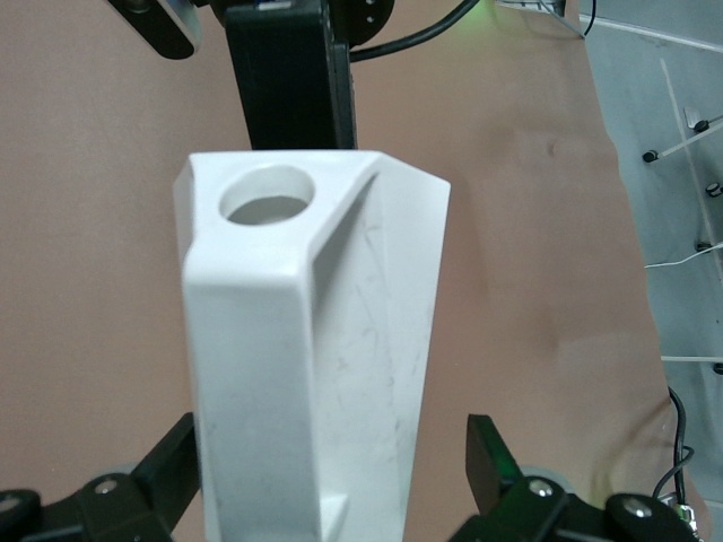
The cup @ <305, 372> — depth? Answer in inches. Reply in plain English.
=> From the viewpoint of this photo, the cup @ <305, 372> is 3.6 in away.
Compute the depth of the surface at <304, 340> in camera coordinates. Answer in inches. Reply in plain English.
=> The estimated depth of the surface at <304, 340> from the camera is 3.5 in.
Depth to the surface at <546, 491>, please. Answer in inches. Reply in plain English.
=> Along the camera's viewing axis, the surface at <546, 491> is 4.0 in out.
What's the depth of the surface at <243, 365> in this frame? Answer in inches. Reply in plain English.
=> The surface at <243, 365> sits 3.5 in from the camera.
Checking: how far is the surface at <276, 440> from my camera right now? Answer in inches. Reply in plain English.
=> The surface at <276, 440> appears at a camera distance of 3.8 in.
Determine whether the surface at <140, 431> is positioned at a distance of less than 10 in from the camera.
=> nope
